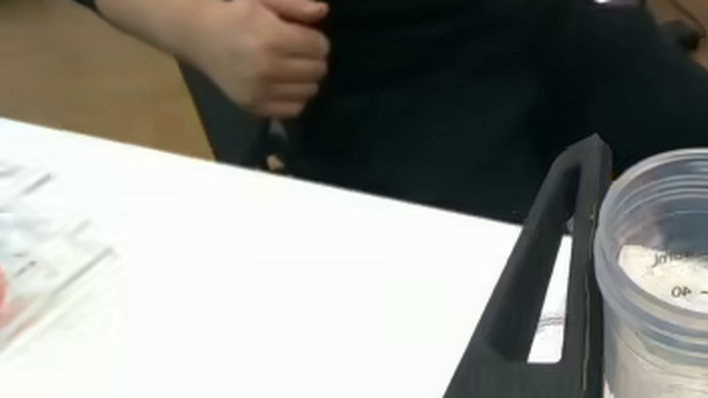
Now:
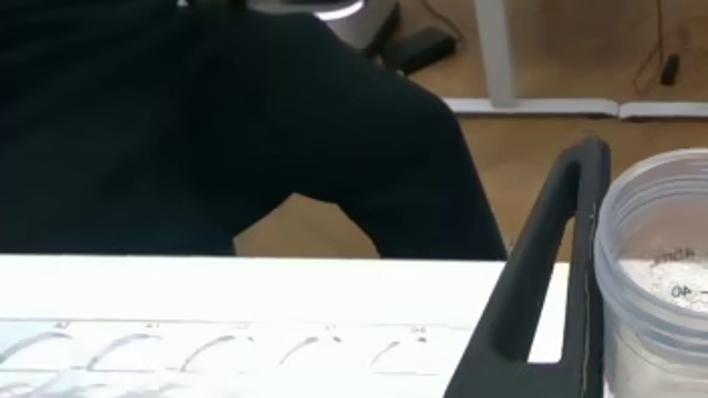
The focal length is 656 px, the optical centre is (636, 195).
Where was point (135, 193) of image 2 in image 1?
[506, 163]
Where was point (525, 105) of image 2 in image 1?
out of view
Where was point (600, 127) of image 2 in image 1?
out of view
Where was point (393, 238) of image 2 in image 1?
hidden
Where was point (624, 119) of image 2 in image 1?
out of view
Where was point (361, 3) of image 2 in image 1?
out of view
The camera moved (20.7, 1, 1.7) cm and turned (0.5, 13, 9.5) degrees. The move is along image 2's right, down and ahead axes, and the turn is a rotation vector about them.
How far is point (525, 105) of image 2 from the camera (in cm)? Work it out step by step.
Match in image 1: out of view, so can't triangulate
Depth ~ 171.6 cm
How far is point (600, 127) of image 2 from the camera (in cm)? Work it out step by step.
Match in image 1: out of view, so can't triangulate
Depth ~ 169.3 cm
